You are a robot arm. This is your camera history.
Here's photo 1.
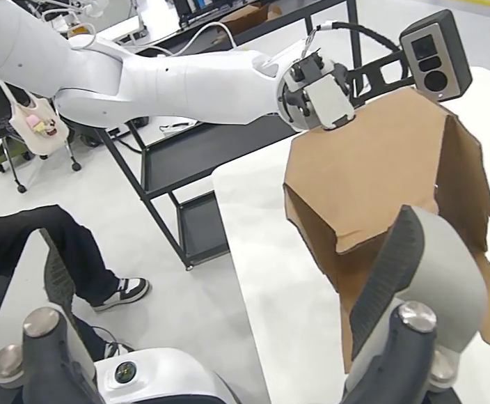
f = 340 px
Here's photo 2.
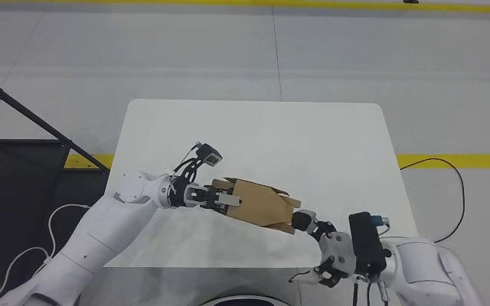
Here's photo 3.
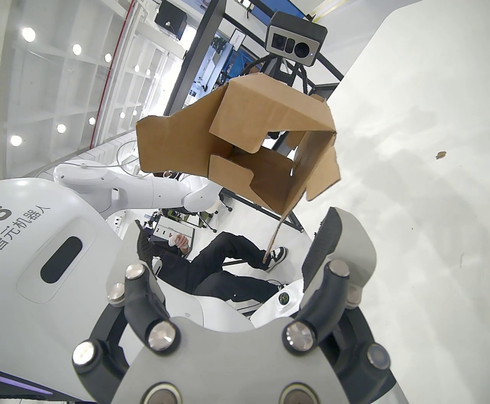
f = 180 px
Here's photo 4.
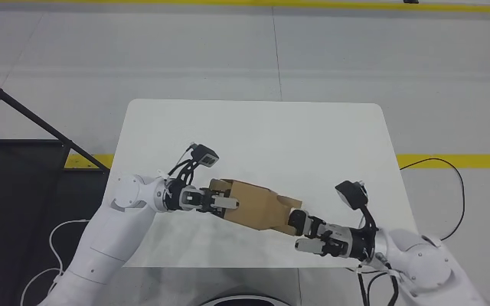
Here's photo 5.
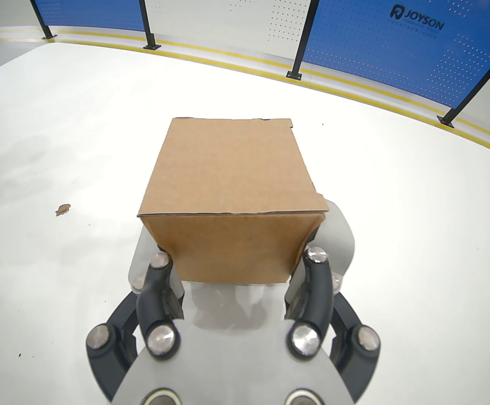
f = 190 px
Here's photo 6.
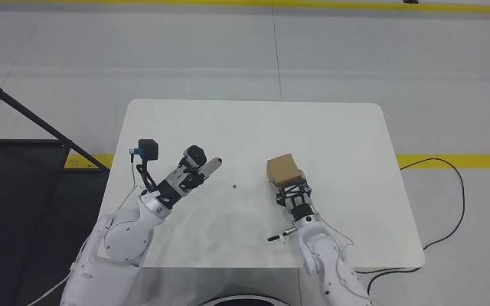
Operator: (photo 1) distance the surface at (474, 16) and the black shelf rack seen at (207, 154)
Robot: About 1.758 metres
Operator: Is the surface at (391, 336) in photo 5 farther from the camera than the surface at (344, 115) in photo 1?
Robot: Nope
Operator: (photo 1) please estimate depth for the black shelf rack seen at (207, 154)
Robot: About 1.048 metres
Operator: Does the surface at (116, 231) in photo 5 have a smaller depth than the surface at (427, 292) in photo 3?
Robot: Yep
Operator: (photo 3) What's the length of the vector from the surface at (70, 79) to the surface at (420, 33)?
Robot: About 5.216 metres
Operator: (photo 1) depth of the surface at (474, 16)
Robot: About 1.753 metres
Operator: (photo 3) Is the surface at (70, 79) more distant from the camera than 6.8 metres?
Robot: Nope
